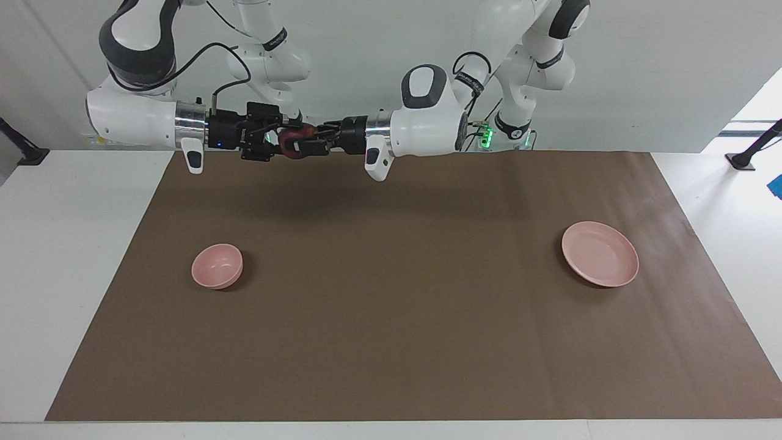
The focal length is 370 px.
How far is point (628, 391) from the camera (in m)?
0.82
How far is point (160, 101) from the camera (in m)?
0.65
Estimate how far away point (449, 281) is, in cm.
96.9
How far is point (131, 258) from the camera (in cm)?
99.3
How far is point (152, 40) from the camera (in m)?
0.58
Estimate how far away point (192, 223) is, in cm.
106.4
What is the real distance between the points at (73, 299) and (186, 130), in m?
0.61
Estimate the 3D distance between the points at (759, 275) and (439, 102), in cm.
101.5
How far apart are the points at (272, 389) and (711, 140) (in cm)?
250.7
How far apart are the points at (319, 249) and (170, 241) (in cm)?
41.0
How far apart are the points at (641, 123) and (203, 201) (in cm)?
209.5
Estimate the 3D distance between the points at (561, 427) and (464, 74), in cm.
76.5
